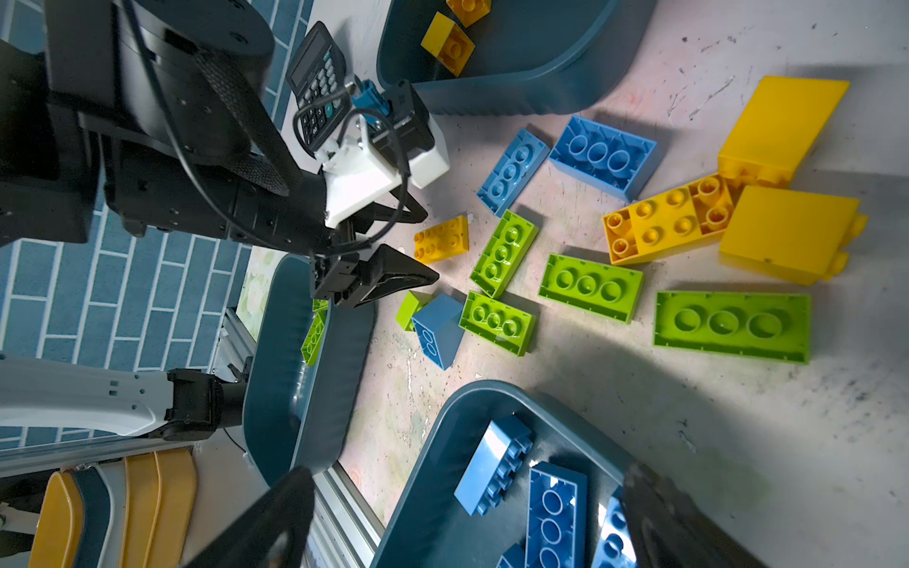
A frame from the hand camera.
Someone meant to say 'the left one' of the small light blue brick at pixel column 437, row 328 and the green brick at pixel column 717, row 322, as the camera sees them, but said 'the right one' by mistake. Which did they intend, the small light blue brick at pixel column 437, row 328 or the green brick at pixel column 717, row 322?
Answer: The small light blue brick.
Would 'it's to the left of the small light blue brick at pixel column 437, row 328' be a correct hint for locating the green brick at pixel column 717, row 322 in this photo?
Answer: No.
